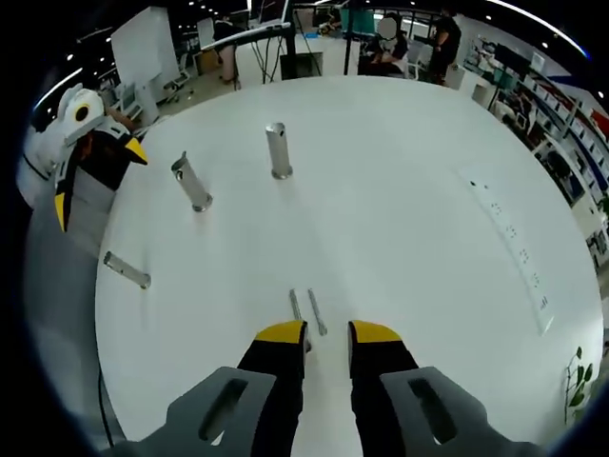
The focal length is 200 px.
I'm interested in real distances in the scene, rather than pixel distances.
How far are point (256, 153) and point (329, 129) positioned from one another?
0.395 feet

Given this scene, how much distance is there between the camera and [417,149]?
0.881ft

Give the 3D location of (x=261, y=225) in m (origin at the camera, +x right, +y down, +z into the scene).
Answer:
(-0.055, -0.007, 0.195)

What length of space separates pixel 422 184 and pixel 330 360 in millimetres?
223

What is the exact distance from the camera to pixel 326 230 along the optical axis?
0.191 metres

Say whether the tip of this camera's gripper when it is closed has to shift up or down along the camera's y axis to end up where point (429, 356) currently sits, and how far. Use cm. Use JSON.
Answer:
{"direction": "down", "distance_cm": 4.4}

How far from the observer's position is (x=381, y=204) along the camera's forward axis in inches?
8.23

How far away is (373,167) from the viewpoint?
0.788 feet

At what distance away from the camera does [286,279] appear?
0.167 meters

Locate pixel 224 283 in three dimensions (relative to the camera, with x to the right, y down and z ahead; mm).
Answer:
(-83, 46, 163)

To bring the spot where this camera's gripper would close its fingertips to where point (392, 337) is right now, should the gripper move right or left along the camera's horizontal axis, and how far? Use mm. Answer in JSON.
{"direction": "right", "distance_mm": 32}

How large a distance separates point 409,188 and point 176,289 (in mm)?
281

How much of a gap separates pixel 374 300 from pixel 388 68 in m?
2.381

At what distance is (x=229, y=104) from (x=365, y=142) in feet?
1.087

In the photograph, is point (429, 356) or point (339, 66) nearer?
point (429, 356)

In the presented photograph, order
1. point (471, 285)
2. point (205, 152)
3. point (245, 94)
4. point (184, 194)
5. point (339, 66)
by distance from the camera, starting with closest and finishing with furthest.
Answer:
point (471, 285)
point (184, 194)
point (205, 152)
point (245, 94)
point (339, 66)

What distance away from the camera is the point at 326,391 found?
0.119 metres

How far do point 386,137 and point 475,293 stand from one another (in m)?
0.253

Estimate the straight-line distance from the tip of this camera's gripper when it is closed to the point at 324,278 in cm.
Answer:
4.8

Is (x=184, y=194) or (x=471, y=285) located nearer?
(x=471, y=285)

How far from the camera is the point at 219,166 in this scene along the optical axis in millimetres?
244

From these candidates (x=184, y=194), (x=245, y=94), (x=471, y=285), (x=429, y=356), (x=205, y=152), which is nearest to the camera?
(x=429, y=356)

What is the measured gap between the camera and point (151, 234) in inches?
7.41

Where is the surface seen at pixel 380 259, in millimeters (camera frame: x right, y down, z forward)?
(57, 25, 177)

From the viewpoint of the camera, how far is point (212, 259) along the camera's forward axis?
17.5cm

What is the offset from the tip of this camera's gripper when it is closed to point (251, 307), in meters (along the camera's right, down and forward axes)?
(-0.058, 0.001, 0.028)

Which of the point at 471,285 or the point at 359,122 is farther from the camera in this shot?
the point at 359,122
